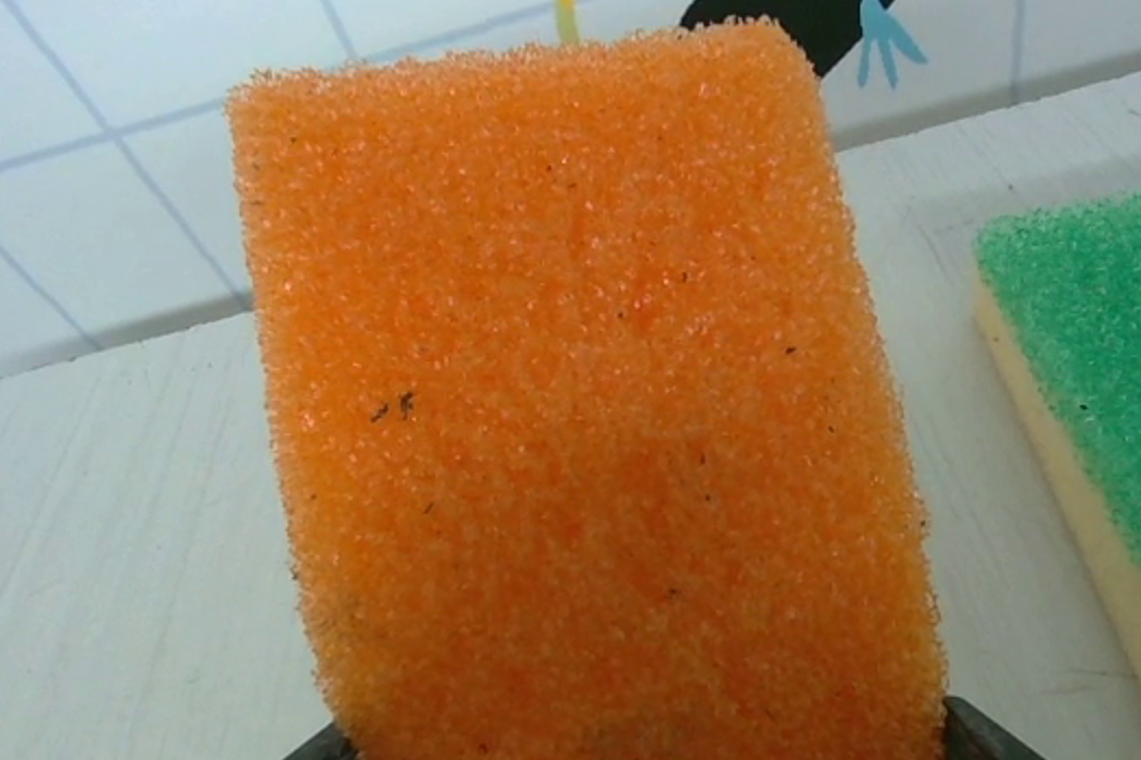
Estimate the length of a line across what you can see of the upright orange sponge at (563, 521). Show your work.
True size ≈ 6.5 cm
Endpoints: (296, 559), (910, 473)
Size in the image = sqrt((910 - 296)^2 + (559 - 473)^2) = 620 px
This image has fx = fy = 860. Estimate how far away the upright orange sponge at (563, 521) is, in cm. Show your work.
Distance from the camera = focal length * true size / size in the image = 860 * 6.5 / 620 = 9.0 cm
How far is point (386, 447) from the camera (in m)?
0.089
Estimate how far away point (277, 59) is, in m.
0.254
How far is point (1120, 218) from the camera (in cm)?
14.0
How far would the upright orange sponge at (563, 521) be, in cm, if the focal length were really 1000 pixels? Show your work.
Distance from the camera = focal length * true size / size in the image = 1000 * 6.5 / 620 = 10.5 cm
